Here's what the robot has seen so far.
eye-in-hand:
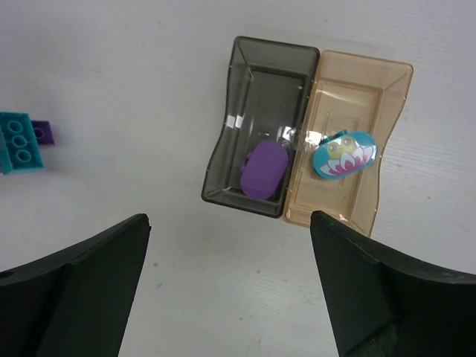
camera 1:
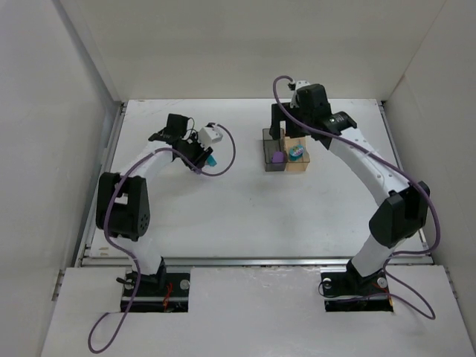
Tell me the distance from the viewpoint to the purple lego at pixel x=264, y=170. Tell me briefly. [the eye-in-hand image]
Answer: Looking through the camera, the purple lego at pixel x=264, y=170 is about 30.2cm away.
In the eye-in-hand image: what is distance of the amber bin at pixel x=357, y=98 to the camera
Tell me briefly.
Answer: Along the camera's viewing axis, the amber bin at pixel x=357, y=98 is 31.5cm out.
